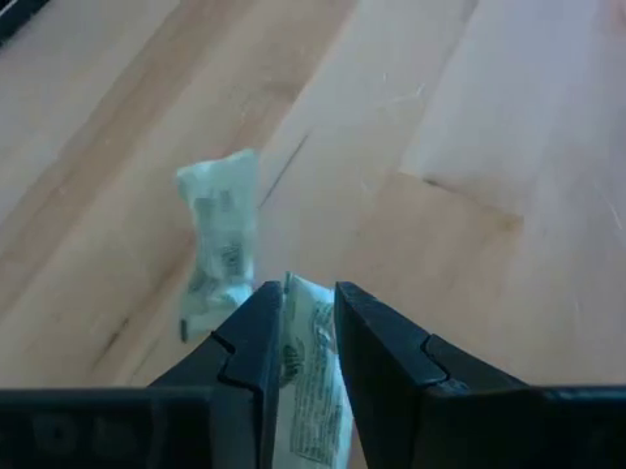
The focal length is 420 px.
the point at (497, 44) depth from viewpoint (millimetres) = 172
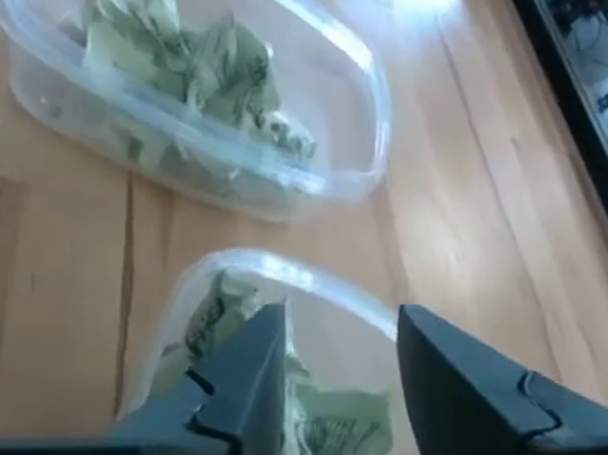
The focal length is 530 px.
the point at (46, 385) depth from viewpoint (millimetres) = 150
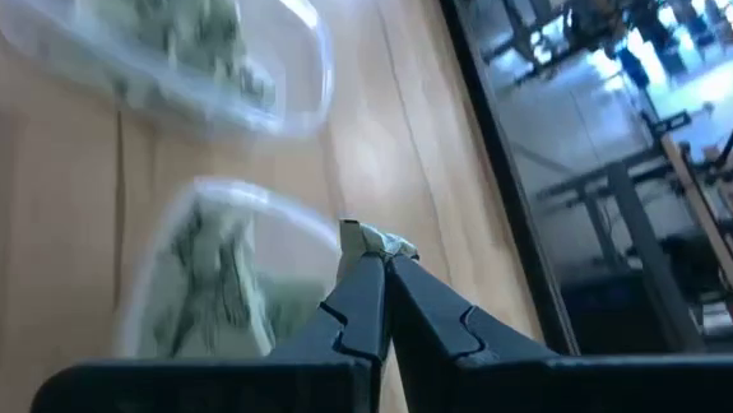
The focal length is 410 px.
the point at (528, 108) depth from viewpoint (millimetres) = 3428
